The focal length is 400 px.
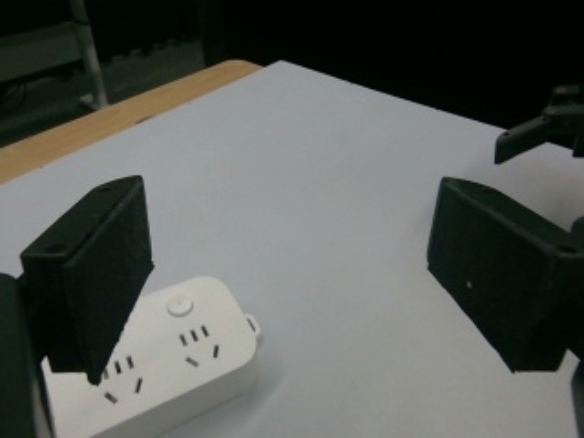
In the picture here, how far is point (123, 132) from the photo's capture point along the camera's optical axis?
0.429 m

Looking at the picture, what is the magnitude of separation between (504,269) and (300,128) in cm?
40.2

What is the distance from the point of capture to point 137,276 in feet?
0.322

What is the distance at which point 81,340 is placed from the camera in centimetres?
7.2

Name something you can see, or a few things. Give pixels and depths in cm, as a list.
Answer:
- white plastic power strip (177,351): 21.0 cm

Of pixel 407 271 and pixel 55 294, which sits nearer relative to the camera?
pixel 55 294

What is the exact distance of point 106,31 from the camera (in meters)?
1.877

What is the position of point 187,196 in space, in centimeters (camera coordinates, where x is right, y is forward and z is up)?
(-9.6, 35.7, 2.1)

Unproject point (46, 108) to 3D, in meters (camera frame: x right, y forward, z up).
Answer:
(-1.103, 1.694, 0.496)

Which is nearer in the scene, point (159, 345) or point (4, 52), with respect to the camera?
point (159, 345)

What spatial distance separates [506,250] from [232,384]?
0.171 meters

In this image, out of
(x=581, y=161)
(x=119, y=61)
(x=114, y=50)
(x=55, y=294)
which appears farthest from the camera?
(x=119, y=61)

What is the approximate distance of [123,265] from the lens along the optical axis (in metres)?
0.090

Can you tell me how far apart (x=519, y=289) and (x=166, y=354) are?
178mm

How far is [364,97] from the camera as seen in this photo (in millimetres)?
547

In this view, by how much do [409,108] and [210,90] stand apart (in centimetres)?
27.3

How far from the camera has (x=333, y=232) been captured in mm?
338

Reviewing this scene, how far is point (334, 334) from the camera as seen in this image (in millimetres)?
263
